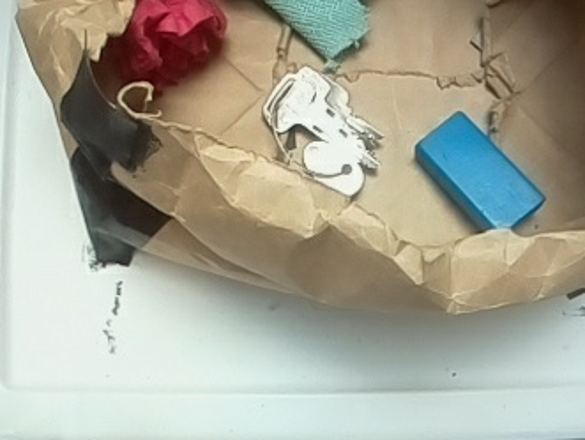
white table pixel ... (347, 350)
depth reading for point (106, 281) (metres) ... 0.293
